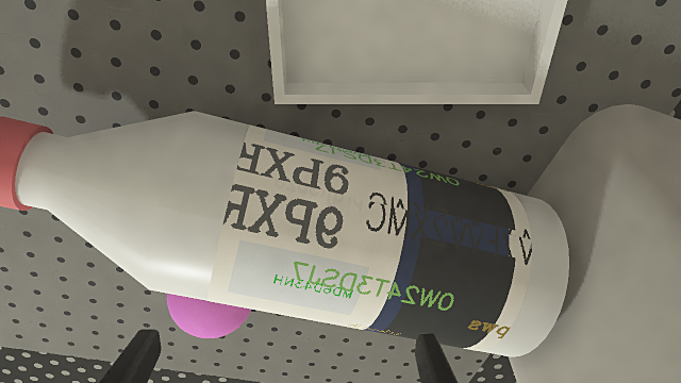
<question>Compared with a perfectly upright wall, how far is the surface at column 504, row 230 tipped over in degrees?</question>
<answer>23</answer>
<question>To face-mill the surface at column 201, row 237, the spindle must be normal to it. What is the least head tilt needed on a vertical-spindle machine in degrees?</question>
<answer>23</answer>
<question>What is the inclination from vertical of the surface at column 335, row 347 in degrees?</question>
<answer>90</answer>
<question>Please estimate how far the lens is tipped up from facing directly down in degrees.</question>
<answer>36</answer>
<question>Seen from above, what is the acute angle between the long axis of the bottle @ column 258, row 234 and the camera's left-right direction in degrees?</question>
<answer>17</answer>
